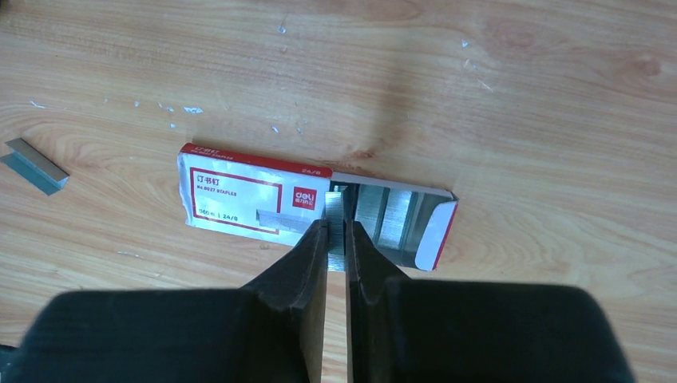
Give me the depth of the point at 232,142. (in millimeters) 156 millimeters
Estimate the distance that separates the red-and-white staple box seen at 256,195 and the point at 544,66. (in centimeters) 12.5 centimeters
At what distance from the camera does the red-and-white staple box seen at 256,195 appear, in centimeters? 15.3 centimeters
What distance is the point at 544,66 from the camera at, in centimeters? 12.5 centimeters
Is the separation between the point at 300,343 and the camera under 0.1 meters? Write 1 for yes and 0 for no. 1
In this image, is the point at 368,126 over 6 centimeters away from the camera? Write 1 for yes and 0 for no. 1
